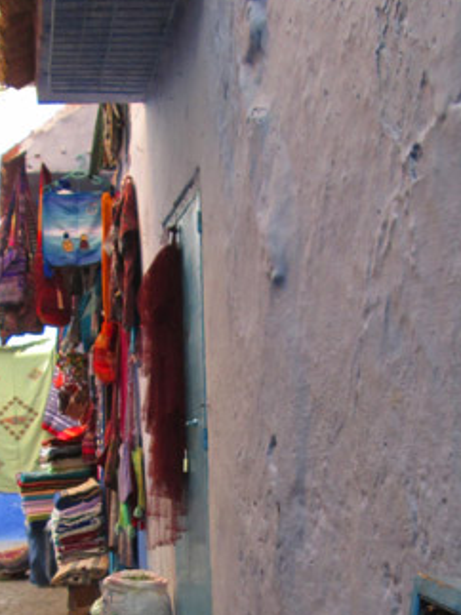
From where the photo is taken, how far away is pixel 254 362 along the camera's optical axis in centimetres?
451

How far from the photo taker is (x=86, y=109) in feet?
33.4

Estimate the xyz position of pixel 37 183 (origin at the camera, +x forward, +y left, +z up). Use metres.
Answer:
(10.09, 1.71, 1.09)

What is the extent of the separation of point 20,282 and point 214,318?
4.88 meters

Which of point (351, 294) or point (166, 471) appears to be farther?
point (166, 471)

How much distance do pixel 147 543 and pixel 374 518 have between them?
493 centimetres

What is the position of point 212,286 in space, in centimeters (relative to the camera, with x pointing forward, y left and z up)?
(532, 9, 9)

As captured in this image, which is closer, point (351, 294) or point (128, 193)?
point (351, 294)

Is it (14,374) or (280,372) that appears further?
(14,374)

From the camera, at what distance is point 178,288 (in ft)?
20.8

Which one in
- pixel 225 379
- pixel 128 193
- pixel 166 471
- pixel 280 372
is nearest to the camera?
pixel 280 372

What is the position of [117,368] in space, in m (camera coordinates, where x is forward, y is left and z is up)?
(8.19, 0.82, -0.44)

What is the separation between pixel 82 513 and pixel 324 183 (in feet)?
21.8

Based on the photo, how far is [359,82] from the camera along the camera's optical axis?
330cm

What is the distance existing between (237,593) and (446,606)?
2.79 metres

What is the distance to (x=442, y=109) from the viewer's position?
2706mm

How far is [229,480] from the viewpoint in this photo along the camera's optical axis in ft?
16.3

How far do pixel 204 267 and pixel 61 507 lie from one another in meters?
4.85

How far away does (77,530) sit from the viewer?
9643 mm

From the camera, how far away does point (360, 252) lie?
3.24 metres

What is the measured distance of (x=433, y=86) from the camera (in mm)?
2757

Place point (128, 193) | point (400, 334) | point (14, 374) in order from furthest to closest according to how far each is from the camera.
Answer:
1. point (14, 374)
2. point (128, 193)
3. point (400, 334)

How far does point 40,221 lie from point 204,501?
414 centimetres
